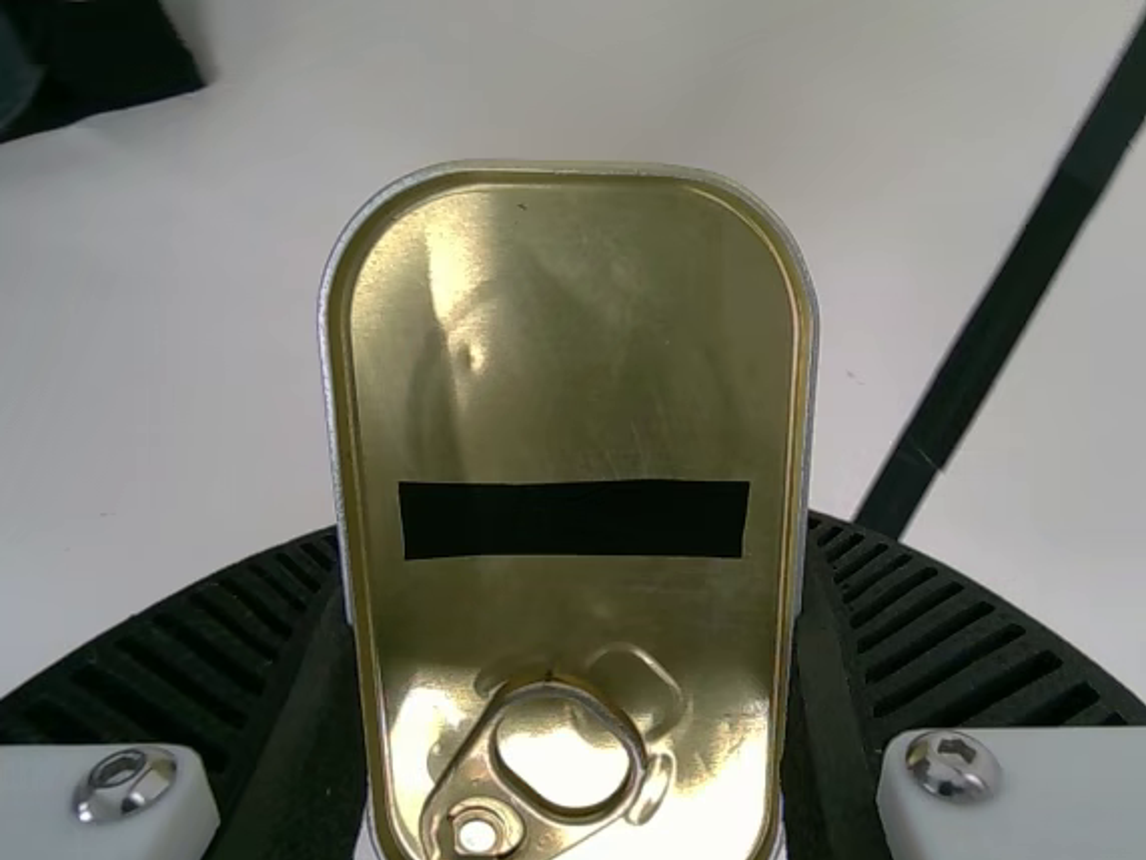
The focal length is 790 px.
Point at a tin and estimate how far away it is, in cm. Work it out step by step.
Position in the image: (567, 349)
Endpoints: (343, 546), (800, 546)
Size in the image = 800 - 343 = 457 px
Physical size ≈ 5.2 cm
Depth = focal length * physical size / size in the image = 790 * 5.2 / 457 = 9.0 cm
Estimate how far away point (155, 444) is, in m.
0.26
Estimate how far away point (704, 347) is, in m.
0.09
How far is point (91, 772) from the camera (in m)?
0.06
